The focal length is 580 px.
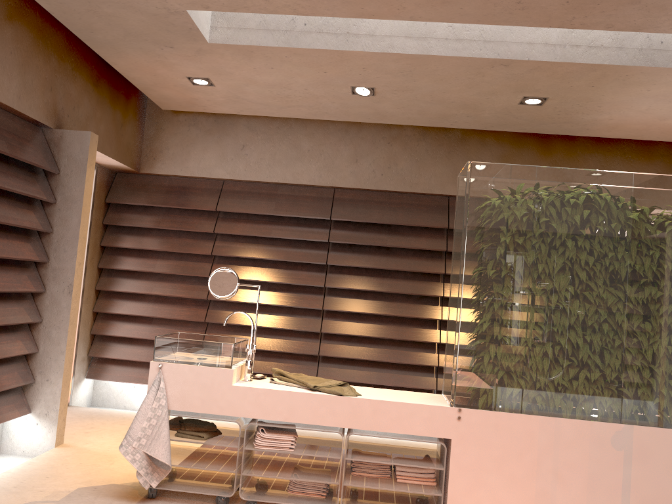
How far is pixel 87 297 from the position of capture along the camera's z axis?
4877 mm

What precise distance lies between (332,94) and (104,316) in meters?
2.75

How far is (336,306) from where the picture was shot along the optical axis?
484cm

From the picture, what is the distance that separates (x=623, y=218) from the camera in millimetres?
2801

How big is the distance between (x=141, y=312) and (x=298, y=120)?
2.12 m

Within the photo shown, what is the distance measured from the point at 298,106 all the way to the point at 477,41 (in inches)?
63.1

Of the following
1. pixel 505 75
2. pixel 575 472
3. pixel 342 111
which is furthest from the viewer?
pixel 342 111

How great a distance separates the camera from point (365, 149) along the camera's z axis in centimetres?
498

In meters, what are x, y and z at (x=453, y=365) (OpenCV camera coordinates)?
(0.57, 0.55, 2.81)

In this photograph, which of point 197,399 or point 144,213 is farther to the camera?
point 144,213

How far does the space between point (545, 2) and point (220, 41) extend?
1802 mm

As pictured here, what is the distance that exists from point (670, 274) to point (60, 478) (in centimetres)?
326

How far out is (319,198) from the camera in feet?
16.4

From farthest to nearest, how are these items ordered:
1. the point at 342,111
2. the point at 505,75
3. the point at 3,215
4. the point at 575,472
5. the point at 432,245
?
the point at 432,245, the point at 342,111, the point at 505,75, the point at 3,215, the point at 575,472

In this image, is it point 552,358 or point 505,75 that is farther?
point 505,75

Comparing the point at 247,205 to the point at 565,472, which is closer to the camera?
the point at 565,472

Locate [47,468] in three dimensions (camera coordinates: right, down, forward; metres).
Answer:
(-1.60, 1.20, 3.22)

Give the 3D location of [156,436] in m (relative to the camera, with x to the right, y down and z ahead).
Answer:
(-0.87, 0.89, 2.81)

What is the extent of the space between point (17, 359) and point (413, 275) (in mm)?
2948

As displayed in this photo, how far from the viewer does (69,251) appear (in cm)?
369

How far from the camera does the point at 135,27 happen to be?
3295 millimetres

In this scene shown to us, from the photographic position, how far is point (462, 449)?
2781mm

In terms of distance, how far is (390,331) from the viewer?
4.80m
